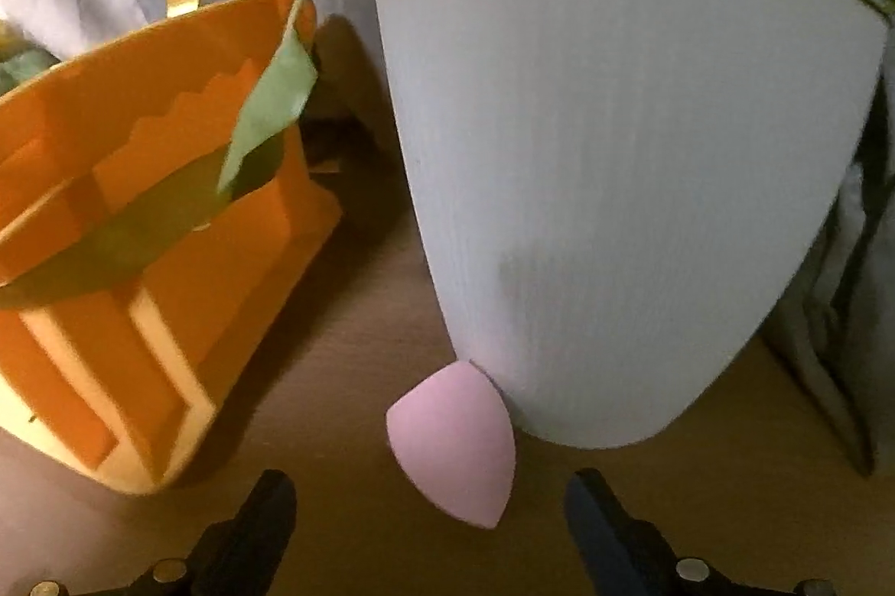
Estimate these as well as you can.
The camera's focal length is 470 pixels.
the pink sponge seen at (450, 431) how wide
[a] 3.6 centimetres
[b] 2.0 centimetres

a

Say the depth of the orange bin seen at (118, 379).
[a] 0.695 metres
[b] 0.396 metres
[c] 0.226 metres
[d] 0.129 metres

d

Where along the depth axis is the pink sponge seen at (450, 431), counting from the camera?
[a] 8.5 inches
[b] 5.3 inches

b

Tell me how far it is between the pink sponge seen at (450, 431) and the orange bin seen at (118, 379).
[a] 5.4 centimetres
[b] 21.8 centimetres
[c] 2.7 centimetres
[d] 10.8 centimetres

d

